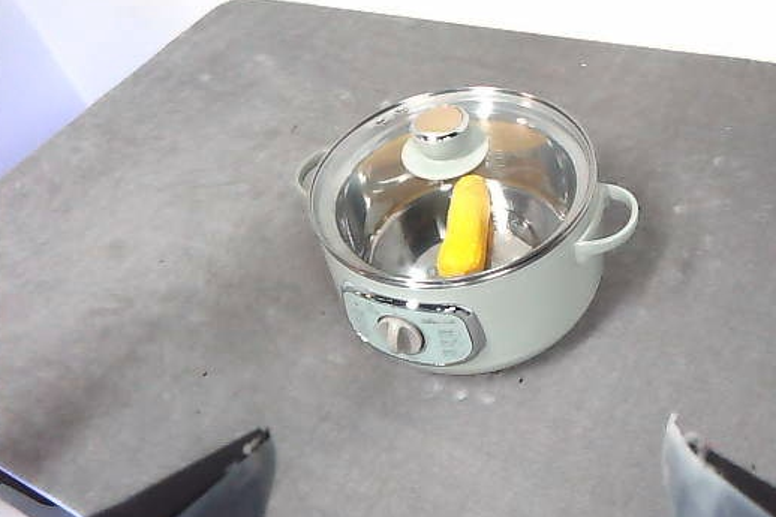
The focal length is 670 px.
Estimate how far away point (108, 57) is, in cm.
136.9
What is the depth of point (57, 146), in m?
0.898
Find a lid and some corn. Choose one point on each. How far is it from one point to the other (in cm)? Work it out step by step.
Lid: pixel (508, 146), depth ≈ 60.4 cm
Corn: pixel (465, 224), depth ≈ 59.9 cm
Difference across the image ≈ 8.0 cm
Depth difference = 60.4 - 59.9 = 0.5 cm
Distance = √(difference across the image² + depth difference²) = √(8.0² + 0.5²) = 8.0 cm
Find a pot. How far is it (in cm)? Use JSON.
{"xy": [508, 318], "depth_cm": 52.0}
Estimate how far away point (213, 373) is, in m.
0.636
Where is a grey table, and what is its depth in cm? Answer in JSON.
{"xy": [769, 333], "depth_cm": 58.1}
